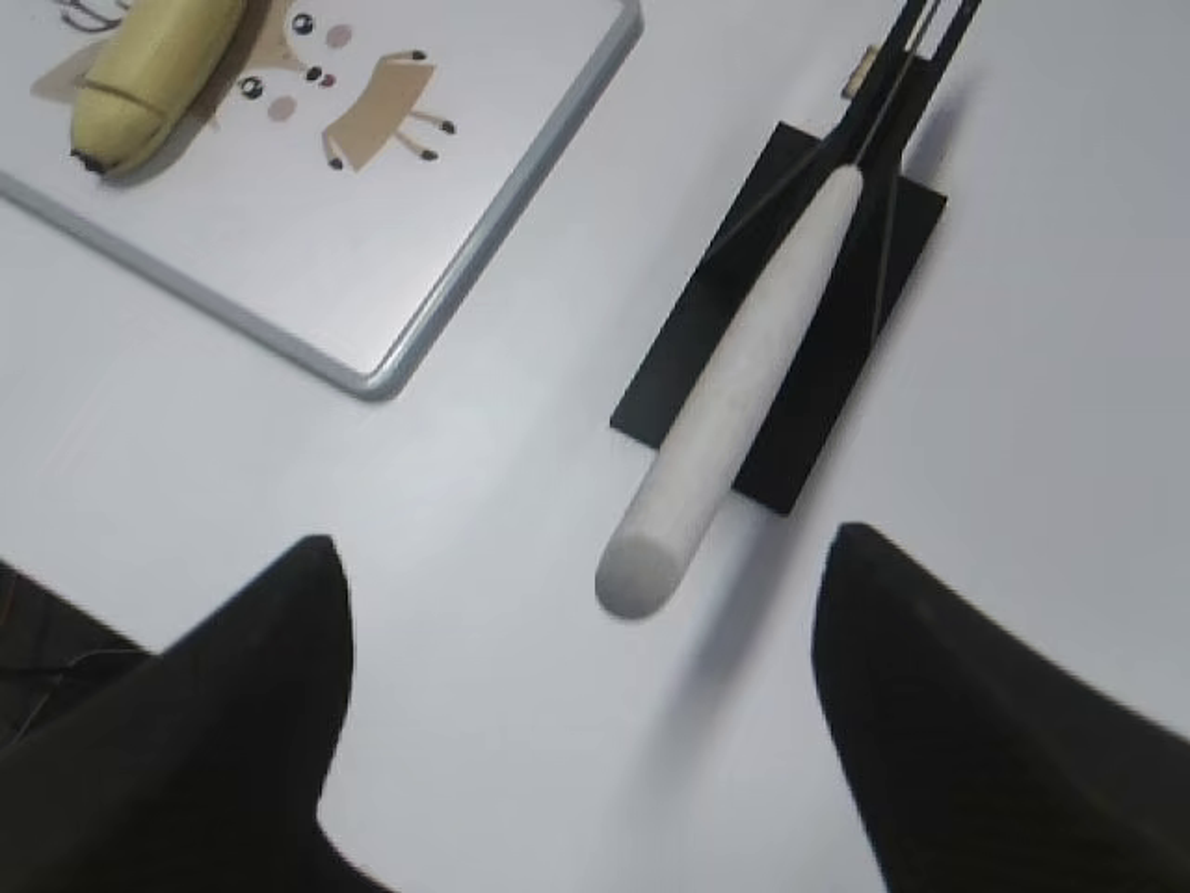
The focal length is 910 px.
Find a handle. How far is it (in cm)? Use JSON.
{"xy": [651, 549], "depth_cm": 20.1}
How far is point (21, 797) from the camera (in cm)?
6.6
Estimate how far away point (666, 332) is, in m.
0.37
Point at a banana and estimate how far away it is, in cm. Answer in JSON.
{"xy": [145, 75], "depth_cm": 36.2}
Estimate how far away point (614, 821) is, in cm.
32.4
